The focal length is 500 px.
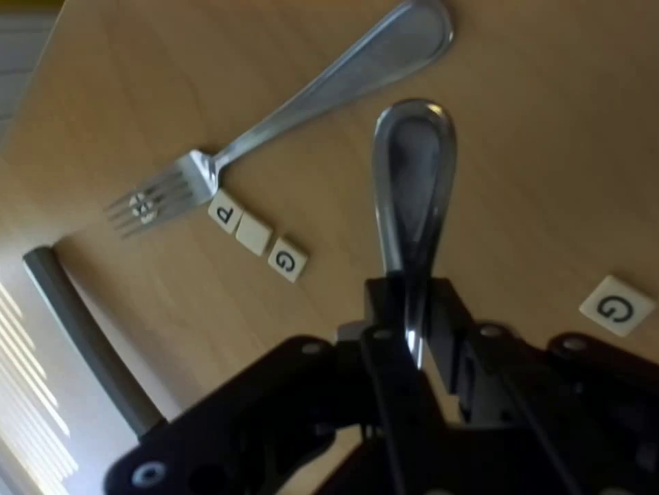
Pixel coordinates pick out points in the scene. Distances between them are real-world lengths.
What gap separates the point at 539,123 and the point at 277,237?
0.458ft

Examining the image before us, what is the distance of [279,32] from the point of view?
8.77 inches

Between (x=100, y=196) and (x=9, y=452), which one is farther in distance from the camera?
(x=9, y=452)

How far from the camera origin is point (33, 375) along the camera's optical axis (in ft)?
1.602

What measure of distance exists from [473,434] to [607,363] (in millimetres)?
42

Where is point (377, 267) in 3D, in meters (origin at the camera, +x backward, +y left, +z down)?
(-0.244, -0.023, 0.010)

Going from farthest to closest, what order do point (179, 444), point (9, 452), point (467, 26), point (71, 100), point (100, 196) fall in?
point (9, 452), point (100, 196), point (71, 100), point (467, 26), point (179, 444)

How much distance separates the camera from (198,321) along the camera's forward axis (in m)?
0.330

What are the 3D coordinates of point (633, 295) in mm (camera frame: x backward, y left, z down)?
(-189, -113, 18)

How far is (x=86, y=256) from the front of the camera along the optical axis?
1.203 feet

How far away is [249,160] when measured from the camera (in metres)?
0.259

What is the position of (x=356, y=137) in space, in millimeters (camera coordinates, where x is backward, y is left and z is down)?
(-224, -12, -49)

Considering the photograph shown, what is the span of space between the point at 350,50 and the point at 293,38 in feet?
0.095

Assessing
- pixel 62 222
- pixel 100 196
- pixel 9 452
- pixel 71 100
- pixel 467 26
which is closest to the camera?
pixel 467 26

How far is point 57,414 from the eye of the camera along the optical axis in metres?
0.496

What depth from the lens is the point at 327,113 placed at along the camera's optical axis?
0.227 m

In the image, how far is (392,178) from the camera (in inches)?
6.23

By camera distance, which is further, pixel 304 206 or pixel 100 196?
pixel 100 196

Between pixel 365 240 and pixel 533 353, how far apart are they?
124mm

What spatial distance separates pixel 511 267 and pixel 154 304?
0.795ft

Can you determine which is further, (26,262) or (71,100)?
(26,262)

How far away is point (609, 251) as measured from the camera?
0.624 feet

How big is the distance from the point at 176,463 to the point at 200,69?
0.211m
